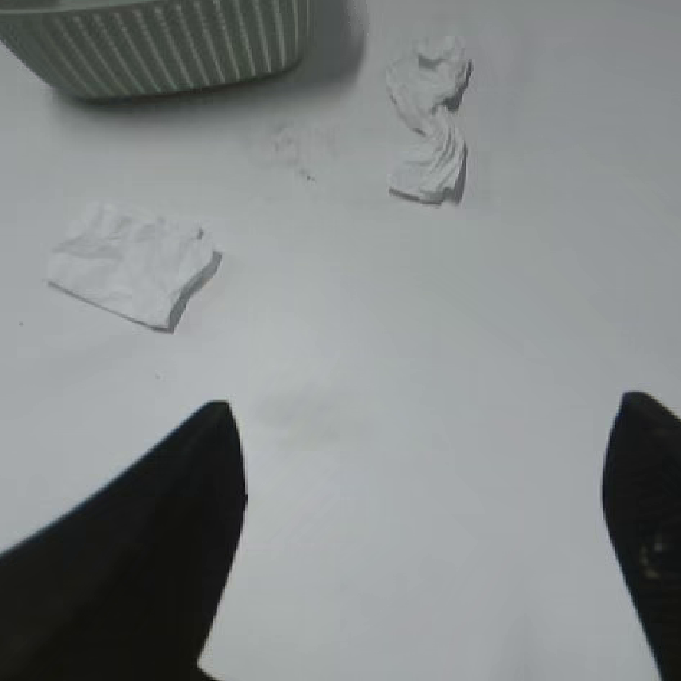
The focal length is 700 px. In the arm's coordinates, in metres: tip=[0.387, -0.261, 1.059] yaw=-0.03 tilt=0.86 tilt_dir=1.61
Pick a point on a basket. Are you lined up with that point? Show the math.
Basket: at (160, 49)
Where the gripper would land if it went straight down: (458, 575)
Gap right in the image ≈ -0.170 m
Gap up in the image ≈ 0.294 m
Image right, in the arm's axes = (cos(yaw), sin(yaw)) = (cos(-0.03), sin(-0.03)) = (1.000, -0.030)
Image up, in the arm's axes = (-sin(yaw), cos(yaw)) = (0.030, 1.000)
Move = gap right * image right + gap up * image up = -0.170 * (1.000, -0.030) + 0.294 * (0.030, 1.000) = (-0.161, 0.299) m
New position = tip + move = (0.387, -0.261) + (-0.161, 0.299) = (0.226, 0.038) m
Length of the move = sqrt((-0.161)^2 + 0.299^2) = 0.340 m
Lined up (within 0.02 m)? 0.340 >= 0.02, so no
